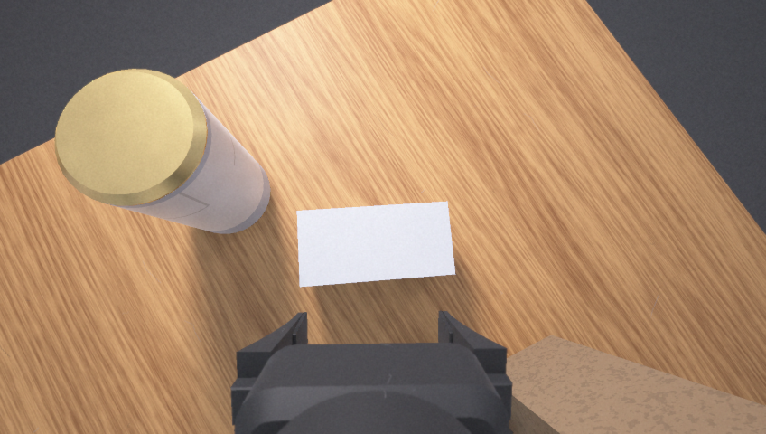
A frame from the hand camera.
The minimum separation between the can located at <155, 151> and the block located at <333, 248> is 3.4 cm.
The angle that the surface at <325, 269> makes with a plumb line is 90 degrees.
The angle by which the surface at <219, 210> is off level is 90 degrees.
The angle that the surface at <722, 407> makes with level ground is 90 degrees.
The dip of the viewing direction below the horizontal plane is 80 degrees.
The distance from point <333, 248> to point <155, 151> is 10.9 cm.
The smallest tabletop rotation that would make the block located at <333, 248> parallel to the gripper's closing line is 4 degrees.
